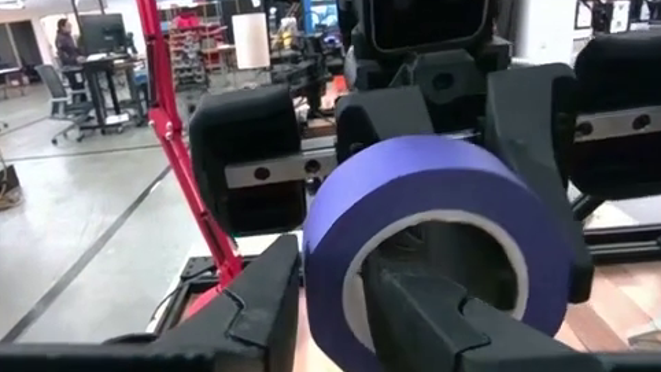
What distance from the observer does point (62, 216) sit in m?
3.597

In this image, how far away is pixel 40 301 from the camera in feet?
7.832

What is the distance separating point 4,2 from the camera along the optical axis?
182.66 inches

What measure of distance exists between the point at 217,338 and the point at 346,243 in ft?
0.144

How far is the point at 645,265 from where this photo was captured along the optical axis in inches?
26.51

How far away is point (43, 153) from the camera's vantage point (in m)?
5.053

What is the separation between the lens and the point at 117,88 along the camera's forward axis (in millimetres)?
5711

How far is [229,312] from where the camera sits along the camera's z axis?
0.067 metres

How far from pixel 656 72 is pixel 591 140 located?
0.031 m

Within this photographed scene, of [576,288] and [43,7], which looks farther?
[43,7]

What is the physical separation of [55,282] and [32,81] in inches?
162.72

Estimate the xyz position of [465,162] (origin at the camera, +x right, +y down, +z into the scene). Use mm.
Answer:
(28, -5, 96)

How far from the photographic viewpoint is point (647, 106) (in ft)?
0.569

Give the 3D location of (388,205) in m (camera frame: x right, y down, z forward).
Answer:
(0.012, 0.004, 0.095)

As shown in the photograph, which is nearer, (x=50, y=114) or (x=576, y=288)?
(x=576, y=288)

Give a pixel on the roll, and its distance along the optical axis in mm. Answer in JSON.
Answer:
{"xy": [439, 196], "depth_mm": 95}

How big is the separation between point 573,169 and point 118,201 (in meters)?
4.124

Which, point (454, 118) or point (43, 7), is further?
point (43, 7)
